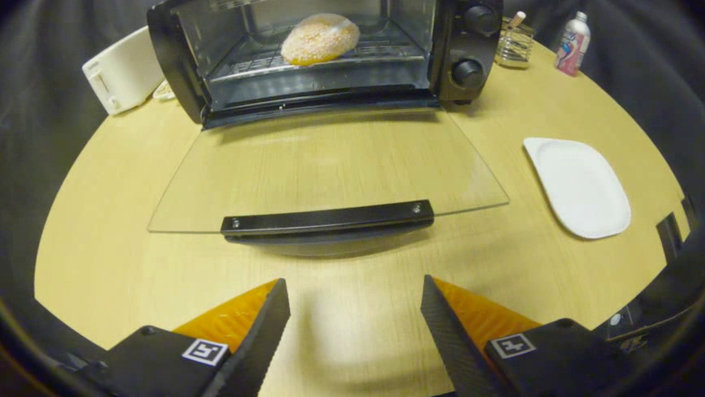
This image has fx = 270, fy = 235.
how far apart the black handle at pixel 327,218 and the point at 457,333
11.8 centimeters.
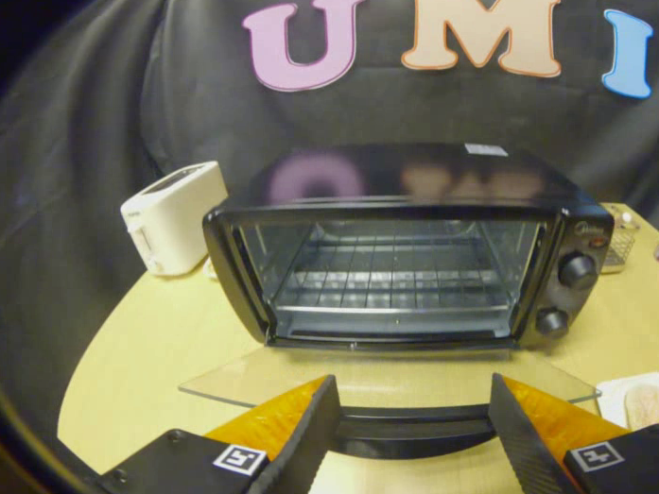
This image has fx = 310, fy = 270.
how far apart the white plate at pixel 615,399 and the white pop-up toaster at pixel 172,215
68.2 centimeters.
